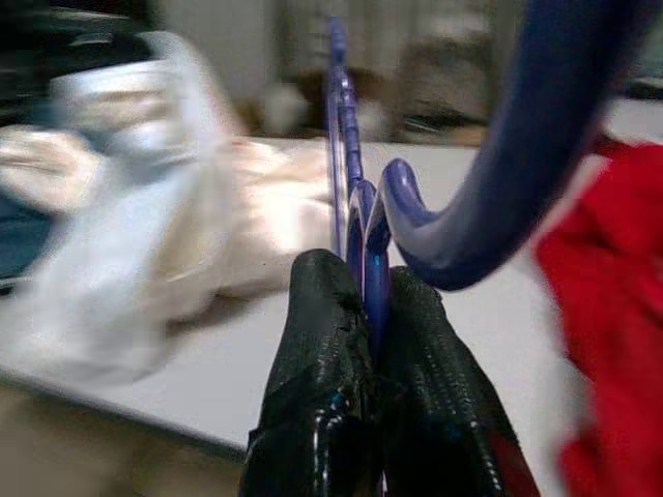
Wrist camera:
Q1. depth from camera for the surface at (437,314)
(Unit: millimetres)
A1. approx. 71 millimetres

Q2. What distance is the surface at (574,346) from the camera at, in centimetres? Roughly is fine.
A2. approx. 28 centimetres

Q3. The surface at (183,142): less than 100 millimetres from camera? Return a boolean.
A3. false

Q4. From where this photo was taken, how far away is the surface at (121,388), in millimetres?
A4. approx. 282 millimetres

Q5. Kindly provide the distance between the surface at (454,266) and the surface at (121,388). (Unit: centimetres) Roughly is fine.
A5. approx. 29 centimetres

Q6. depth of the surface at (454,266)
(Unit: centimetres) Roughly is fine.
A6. approx. 5 centimetres

